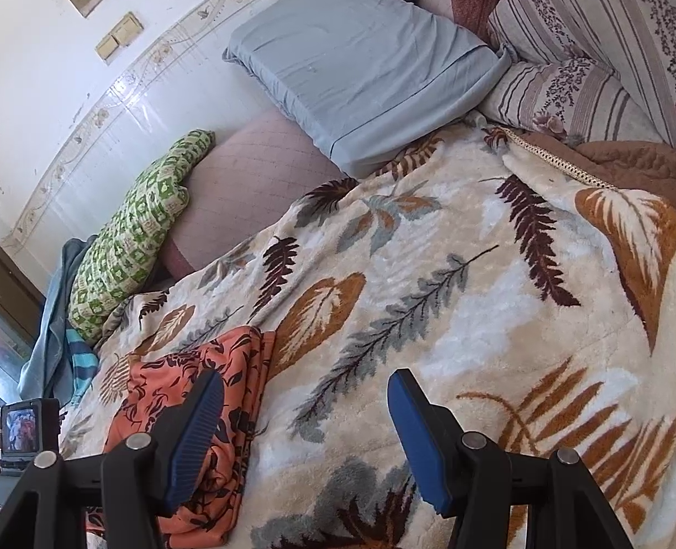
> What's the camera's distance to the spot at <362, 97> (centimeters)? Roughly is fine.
50 cm
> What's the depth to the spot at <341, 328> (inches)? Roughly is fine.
14 in
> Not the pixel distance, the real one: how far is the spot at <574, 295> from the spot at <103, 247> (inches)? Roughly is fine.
36 in
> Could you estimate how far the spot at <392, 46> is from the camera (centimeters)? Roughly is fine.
50 cm
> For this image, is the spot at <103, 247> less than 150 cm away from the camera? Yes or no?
yes
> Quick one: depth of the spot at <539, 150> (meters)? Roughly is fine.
0.37 m
